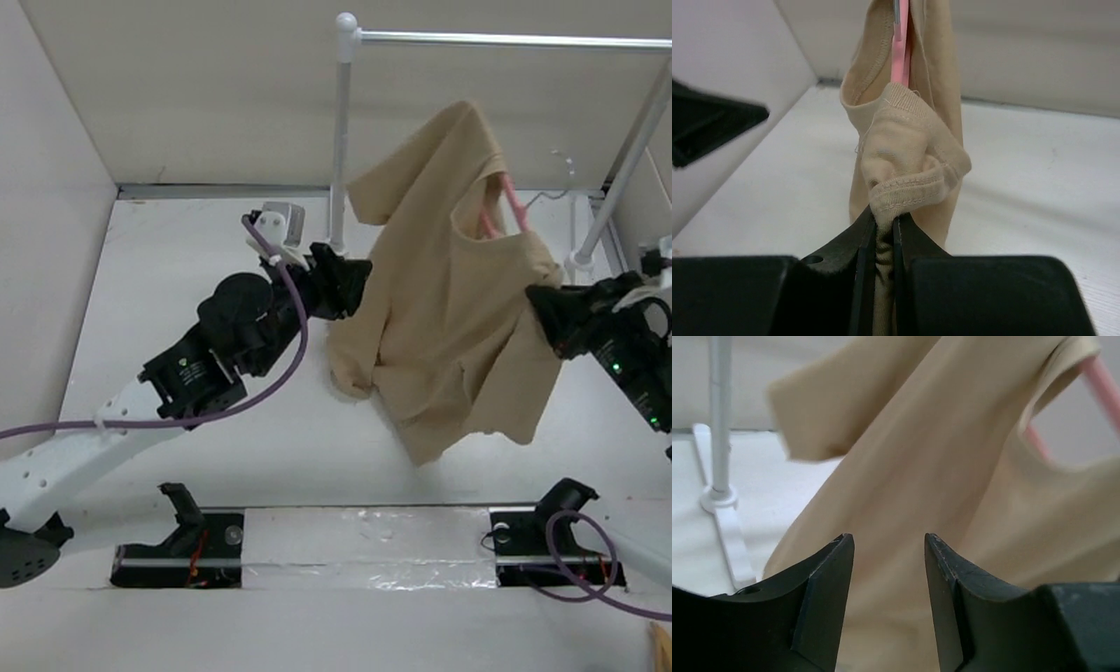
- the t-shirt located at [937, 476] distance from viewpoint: 24.6cm
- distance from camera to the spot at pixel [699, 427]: 55.5cm
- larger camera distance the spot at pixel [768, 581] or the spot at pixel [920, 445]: The spot at pixel [920, 445]
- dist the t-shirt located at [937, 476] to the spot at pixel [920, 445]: 3.3cm
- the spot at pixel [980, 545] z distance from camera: 24.6cm
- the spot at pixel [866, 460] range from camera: 23.1cm
